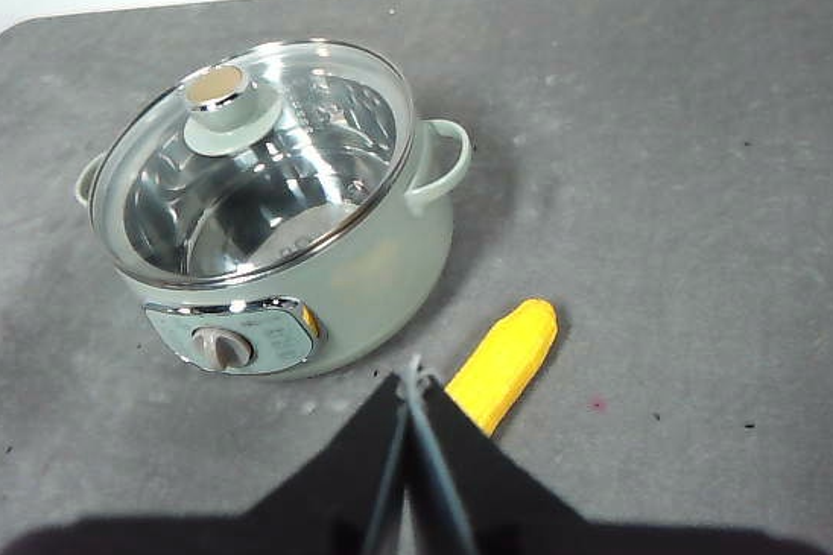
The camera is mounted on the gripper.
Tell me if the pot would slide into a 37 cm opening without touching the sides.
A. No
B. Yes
B
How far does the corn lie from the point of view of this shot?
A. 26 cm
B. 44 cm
B
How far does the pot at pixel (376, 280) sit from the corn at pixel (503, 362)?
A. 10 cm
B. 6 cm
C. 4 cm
A
